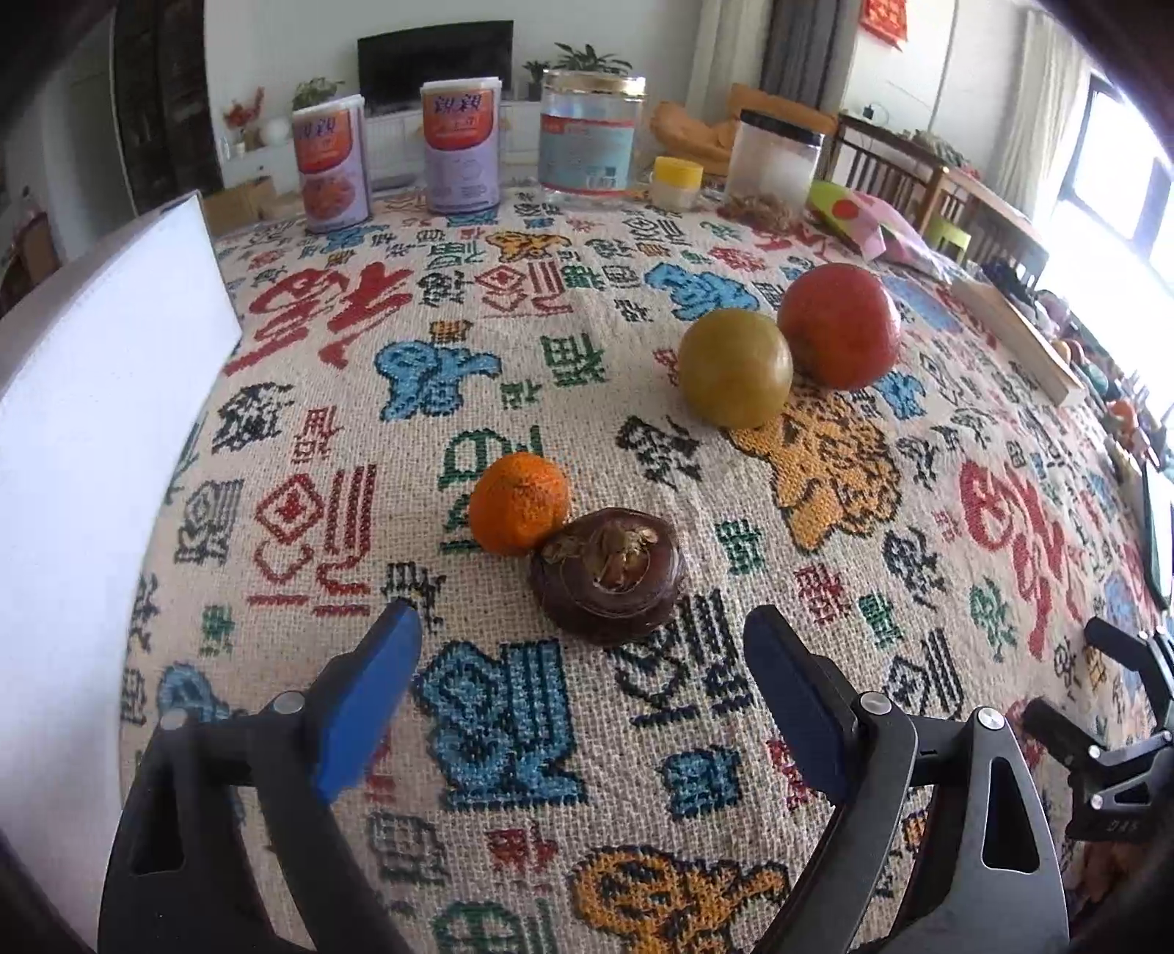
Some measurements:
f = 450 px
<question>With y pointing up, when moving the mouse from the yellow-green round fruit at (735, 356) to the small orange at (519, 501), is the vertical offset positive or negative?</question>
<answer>negative</answer>
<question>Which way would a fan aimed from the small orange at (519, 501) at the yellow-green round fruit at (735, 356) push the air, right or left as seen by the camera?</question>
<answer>right</answer>
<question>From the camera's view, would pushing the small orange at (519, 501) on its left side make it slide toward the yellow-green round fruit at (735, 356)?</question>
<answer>yes</answer>
